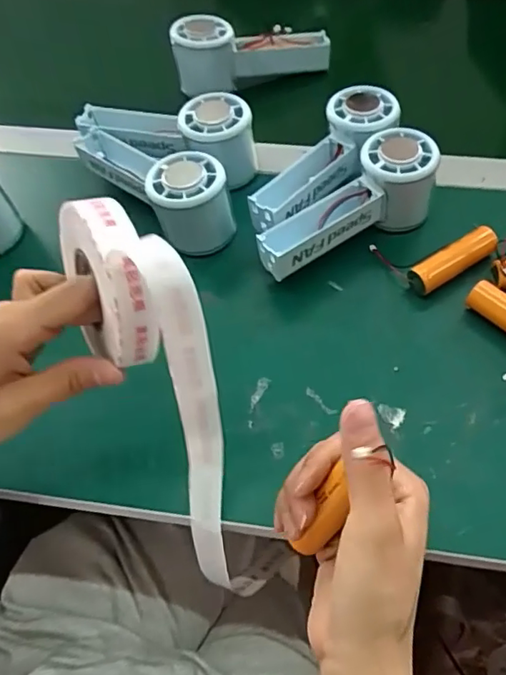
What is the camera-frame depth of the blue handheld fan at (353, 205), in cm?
41.4
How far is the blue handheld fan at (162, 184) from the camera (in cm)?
44.0
